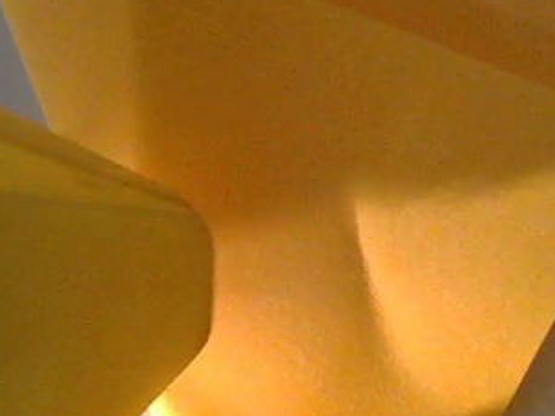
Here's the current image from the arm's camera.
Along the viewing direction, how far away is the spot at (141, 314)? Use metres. Looks like 0.067m.
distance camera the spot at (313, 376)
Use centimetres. It's about 8.5cm away.
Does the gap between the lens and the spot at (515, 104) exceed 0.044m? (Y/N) Y.
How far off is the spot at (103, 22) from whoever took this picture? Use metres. It's about 0.098m away.
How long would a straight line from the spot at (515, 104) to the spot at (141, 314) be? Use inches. Roughly 1.6in in a straight line.
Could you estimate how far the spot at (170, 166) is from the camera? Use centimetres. 9.3cm, roughly.
